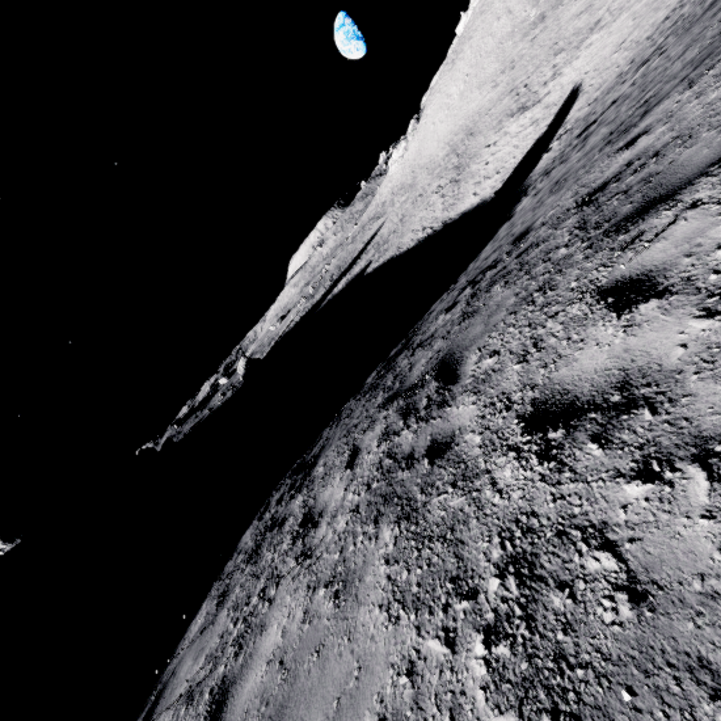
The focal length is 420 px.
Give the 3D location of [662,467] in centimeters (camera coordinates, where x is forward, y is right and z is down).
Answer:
(185, 132, 46)

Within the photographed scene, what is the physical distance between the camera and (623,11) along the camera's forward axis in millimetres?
25499

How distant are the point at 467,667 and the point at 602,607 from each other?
0.73 meters

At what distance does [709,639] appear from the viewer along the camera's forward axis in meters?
1.36

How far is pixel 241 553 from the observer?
312 inches

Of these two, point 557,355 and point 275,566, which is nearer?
point 557,355

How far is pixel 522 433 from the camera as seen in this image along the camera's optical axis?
292 cm

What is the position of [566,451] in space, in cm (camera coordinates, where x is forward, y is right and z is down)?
(243, 119, 51)

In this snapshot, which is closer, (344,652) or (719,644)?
(719,644)

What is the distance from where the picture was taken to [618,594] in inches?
66.5

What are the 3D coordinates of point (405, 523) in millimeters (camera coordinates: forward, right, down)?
(3443, 370, 1299)

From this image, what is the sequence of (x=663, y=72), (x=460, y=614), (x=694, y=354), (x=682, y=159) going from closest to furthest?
(x=694, y=354), (x=460, y=614), (x=682, y=159), (x=663, y=72)

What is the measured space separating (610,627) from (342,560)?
2.65 meters

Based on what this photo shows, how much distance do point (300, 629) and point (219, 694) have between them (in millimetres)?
1398

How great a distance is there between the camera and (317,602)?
376 centimetres

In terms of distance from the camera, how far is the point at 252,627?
475 centimetres

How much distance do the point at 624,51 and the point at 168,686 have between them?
3017cm

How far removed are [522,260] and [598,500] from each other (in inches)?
189

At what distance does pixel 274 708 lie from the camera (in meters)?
3.17

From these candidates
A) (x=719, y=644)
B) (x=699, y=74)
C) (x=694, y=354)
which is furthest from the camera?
(x=699, y=74)

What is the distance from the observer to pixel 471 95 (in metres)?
58.5

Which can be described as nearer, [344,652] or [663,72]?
[344,652]

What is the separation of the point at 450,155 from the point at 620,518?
192 ft
